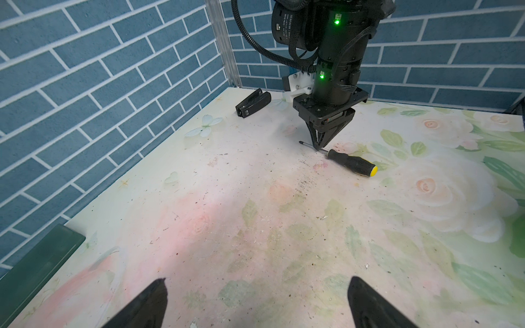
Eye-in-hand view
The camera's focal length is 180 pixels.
Query: how much to nudge the hand left or right for the dark green block near [61, 248]
1. left: 36.4 centimeters
2. right: 36.4 centimeters
Result: 1
Query: In 3D, how far are the fingertips from the screwdriver near [358, 164]?
1. 73.2 centimeters
2. 45.2 centimeters
3. 17.2 centimeters
4. 27.9 centimeters
Result: 4
Query: If the end effector travels 8 centimeters straight along where it's pointed, does it stop short of the dark green block near [61, 248]?
1. Yes
2. No
Result: 1
